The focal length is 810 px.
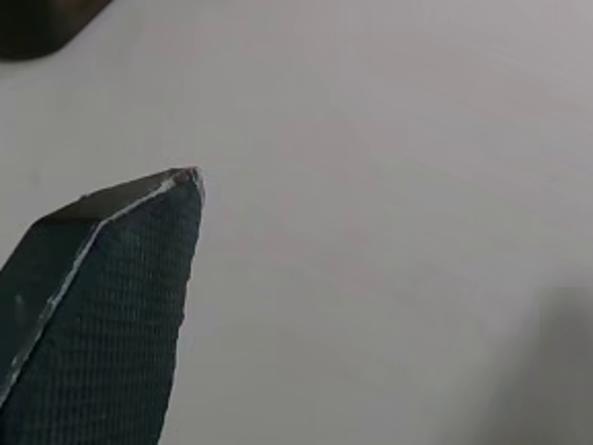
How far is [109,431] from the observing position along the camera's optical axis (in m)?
0.08

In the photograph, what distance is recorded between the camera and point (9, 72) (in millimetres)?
152

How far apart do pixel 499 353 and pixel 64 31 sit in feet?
0.32

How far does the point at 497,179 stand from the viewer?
5.26 inches

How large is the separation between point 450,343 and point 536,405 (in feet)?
0.05

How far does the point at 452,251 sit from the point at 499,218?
0.01 meters

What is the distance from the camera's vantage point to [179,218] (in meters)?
0.10

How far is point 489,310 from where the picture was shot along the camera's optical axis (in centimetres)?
12.1

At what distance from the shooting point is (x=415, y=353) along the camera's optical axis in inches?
4.65

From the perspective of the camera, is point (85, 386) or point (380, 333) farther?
point (380, 333)

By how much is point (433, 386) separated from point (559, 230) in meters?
0.03

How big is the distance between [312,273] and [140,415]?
4.5 centimetres

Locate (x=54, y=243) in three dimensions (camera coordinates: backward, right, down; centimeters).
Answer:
(-7.7, -2.1, 0.2)

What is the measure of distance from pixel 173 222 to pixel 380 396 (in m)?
0.04

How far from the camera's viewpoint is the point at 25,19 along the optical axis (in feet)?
0.49

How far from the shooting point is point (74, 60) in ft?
0.50

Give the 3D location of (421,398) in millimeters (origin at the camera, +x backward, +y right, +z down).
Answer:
(-115, 17, 24)

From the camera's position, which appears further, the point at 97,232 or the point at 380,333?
the point at 380,333

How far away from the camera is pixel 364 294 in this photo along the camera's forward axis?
0.403ft

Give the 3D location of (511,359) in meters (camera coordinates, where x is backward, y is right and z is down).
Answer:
(-0.117, 0.031, 0.020)
